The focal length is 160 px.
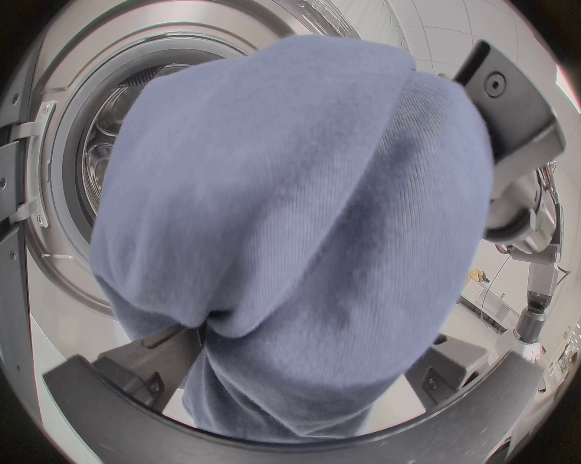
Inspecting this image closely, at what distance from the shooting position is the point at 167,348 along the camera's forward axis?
0.220 meters
